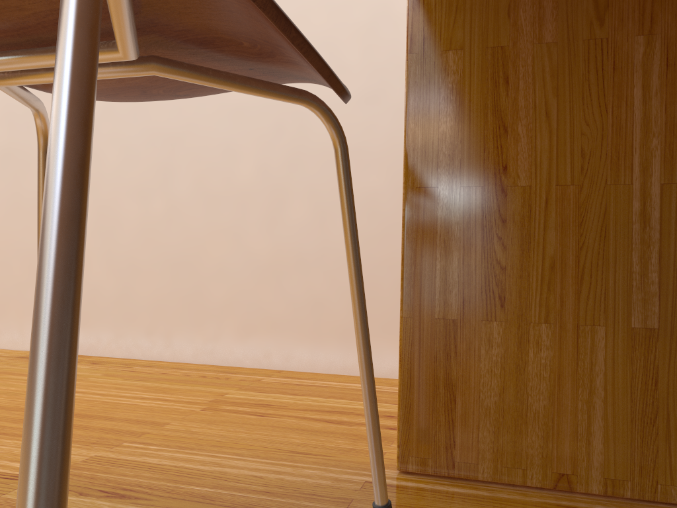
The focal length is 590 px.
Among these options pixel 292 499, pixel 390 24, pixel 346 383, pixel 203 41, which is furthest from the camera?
pixel 390 24

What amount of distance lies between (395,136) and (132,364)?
772 millimetres

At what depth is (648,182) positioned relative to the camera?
0.58 metres

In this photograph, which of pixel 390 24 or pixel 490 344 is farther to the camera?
pixel 390 24

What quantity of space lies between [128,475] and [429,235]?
406 mm

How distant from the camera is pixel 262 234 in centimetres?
132

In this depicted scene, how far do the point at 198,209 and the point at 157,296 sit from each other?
0.23m

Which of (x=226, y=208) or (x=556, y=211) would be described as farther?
(x=226, y=208)

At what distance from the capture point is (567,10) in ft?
2.00

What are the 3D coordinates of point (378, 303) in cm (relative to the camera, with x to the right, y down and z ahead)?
(8, 11, 124)

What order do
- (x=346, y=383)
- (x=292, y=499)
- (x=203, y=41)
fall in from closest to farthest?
(x=203, y=41), (x=292, y=499), (x=346, y=383)

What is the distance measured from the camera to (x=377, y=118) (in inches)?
49.7

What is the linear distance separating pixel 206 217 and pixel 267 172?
180mm

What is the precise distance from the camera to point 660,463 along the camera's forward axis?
0.57 m

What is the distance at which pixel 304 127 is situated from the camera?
131cm

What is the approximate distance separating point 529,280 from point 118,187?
3.68ft

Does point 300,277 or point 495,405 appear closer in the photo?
point 495,405

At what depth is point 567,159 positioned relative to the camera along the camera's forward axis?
0.60 metres

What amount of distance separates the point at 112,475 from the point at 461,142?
509 millimetres

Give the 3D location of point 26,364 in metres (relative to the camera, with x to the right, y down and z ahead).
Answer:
(-0.68, 0.24, 1.28)

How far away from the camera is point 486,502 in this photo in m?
0.56

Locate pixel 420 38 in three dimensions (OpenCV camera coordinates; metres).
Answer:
(0.09, -0.24, 0.65)

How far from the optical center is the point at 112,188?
144 centimetres
